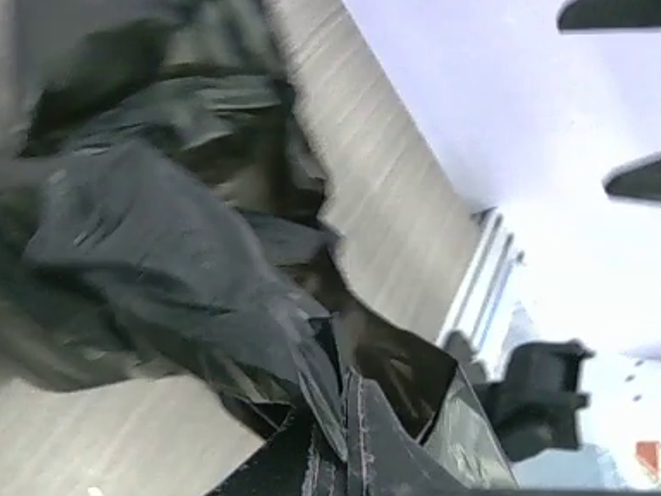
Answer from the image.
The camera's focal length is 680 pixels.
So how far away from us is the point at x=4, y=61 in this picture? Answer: Around 0.406 m.
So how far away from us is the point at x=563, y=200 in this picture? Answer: Around 0.788 m.
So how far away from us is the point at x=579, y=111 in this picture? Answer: Around 0.717 m.
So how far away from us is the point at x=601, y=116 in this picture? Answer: Around 0.709 m.
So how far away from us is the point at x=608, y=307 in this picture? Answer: Around 0.850 m.
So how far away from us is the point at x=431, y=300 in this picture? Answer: Around 0.676 m.
